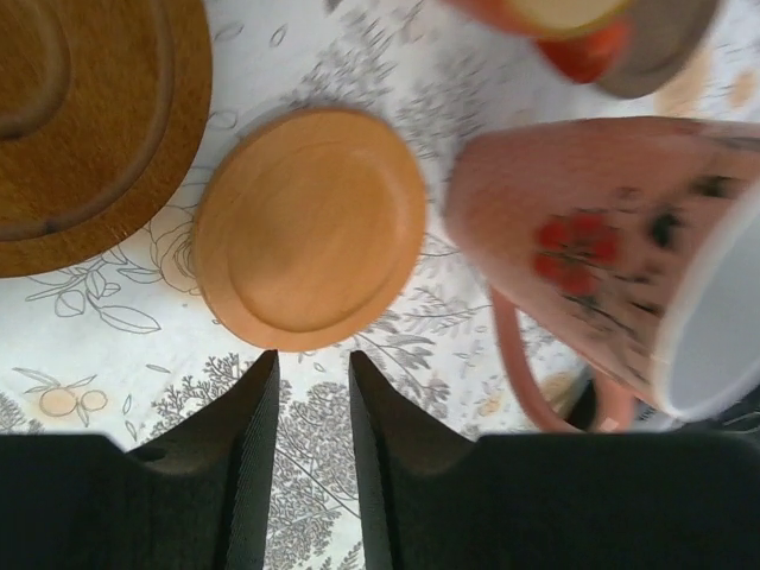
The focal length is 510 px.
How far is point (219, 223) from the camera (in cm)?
16.4
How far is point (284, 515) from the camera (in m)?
0.244
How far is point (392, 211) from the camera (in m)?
0.191
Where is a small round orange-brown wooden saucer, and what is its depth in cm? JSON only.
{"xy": [310, 227], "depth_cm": 17.9}
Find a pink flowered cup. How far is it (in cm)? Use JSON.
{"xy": [590, 227], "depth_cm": 13.6}
